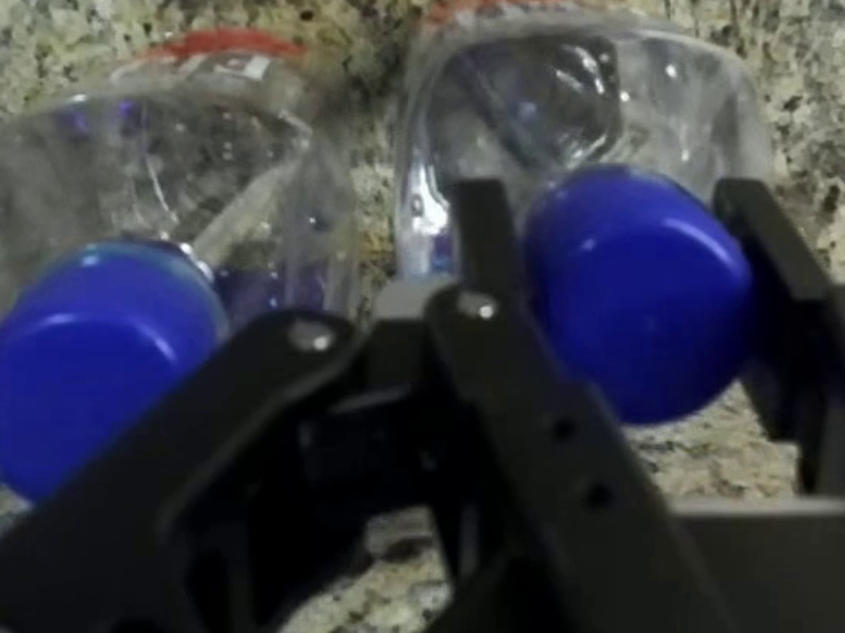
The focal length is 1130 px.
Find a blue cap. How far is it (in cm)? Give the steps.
Position in the image: (637, 263)
Opposite edges: (549, 191), (727, 387)
Span in the image = √((727 − 549)² + (387 − 191)²) = 265 px
Real span ≈ 3.5 cm
Distance = focal length × real span / span in the image = 1130 × 3.5 / 265 = 14.9 cm
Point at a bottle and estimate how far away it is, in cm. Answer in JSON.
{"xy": [156, 216], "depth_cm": 18.4}
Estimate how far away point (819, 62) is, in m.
0.32
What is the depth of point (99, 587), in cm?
8.7
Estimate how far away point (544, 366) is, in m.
0.12
